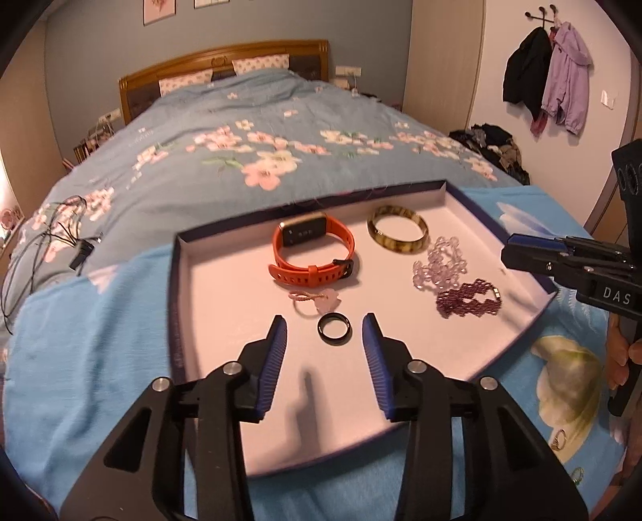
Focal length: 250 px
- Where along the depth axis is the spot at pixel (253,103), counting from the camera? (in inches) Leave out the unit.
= 42.2
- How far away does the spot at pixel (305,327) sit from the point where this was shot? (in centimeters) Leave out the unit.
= 16.3
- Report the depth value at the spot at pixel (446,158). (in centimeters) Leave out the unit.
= 62.1
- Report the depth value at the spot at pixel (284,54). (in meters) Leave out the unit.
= 1.429
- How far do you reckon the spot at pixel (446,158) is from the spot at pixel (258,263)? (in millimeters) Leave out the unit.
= 662
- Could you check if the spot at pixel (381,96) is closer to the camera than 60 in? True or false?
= false
